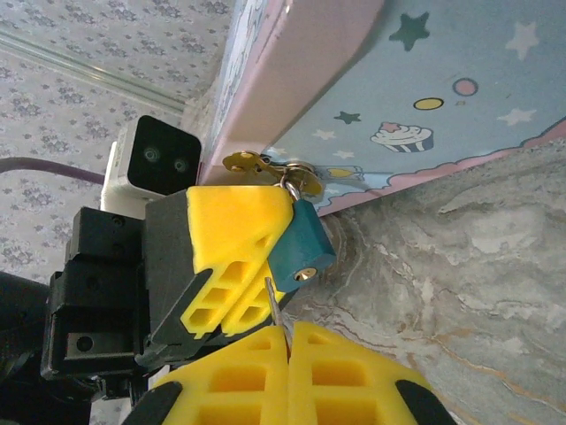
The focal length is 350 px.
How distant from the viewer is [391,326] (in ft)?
0.494

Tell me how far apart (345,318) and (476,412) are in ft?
0.238

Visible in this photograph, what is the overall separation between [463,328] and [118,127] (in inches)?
32.25

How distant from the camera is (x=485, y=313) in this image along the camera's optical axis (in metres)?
0.118

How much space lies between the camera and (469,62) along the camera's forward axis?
6.6cm

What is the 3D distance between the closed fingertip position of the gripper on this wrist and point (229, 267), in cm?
4.1

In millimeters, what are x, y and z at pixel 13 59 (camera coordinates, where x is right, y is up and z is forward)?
(-548, 310, 693)

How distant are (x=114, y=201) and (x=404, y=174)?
14.7cm

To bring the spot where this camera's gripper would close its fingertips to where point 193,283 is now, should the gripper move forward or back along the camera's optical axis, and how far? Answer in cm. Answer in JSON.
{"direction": "forward", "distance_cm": 2.3}

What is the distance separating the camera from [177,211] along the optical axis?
13.1 centimetres

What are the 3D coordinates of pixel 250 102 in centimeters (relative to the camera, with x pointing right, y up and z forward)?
(-0.8, 2.7, 8.6)

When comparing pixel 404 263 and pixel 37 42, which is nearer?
pixel 404 263

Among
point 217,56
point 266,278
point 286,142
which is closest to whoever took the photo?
point 286,142

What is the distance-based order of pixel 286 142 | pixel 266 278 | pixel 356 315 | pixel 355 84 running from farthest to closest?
pixel 356 315, pixel 266 278, pixel 286 142, pixel 355 84

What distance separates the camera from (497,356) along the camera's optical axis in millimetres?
112

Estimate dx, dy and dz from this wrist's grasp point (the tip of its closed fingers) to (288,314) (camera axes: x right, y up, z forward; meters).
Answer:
(0.002, -0.030, 0.129)

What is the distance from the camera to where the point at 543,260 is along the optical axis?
10.7 cm

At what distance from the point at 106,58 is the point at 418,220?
803 mm

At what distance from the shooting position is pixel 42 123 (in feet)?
2.289

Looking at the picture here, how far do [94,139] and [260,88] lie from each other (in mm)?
789

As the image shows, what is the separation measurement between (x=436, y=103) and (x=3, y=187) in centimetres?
79.8

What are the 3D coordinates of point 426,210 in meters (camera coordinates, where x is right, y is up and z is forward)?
(0.062, 0.001, 0.149)

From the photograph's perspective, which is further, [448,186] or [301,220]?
[448,186]

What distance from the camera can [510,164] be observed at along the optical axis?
0.122 metres

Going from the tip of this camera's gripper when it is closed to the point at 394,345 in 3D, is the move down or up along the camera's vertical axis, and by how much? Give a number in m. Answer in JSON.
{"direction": "down", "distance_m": 0.021}

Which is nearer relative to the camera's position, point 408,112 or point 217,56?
point 408,112

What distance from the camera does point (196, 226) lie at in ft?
0.397
